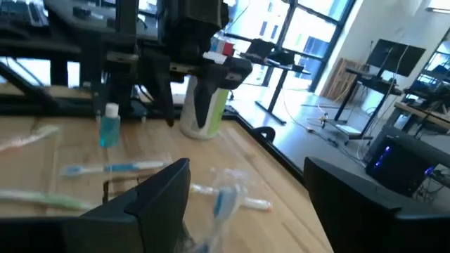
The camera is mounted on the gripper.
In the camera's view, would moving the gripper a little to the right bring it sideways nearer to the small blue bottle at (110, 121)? no
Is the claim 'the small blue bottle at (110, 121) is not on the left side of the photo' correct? no
